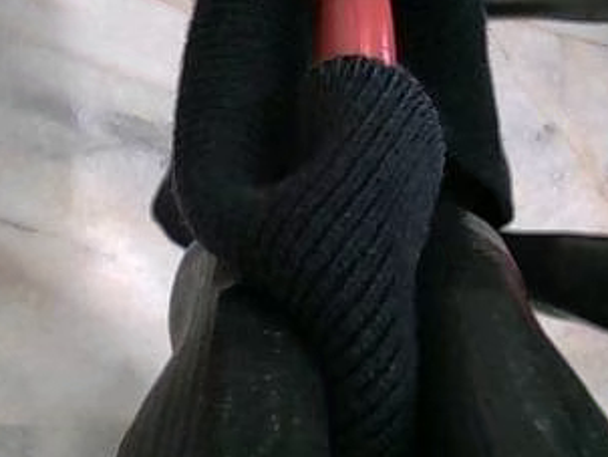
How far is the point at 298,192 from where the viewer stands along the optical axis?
2.61 inches

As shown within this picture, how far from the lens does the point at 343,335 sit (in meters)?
0.062

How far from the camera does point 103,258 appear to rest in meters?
0.861

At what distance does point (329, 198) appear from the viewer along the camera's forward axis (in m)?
0.065

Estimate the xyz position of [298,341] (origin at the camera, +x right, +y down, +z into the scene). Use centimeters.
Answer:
(0.0, 0.9, 6.3)

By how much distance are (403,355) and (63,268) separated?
822 millimetres

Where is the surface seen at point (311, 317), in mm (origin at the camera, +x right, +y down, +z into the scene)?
(0, 7, 62)

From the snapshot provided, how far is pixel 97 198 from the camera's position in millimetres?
882

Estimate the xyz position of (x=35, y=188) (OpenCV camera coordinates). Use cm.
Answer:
(-28.7, -4.2, 86.4)

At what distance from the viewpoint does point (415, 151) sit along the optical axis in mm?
69

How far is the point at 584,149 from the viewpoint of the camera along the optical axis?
1.119 meters

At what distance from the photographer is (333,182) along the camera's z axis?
66 millimetres

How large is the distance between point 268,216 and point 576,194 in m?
1.085

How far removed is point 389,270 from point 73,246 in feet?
2.720

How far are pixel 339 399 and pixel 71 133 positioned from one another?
0.885m

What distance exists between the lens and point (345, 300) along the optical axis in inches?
2.45
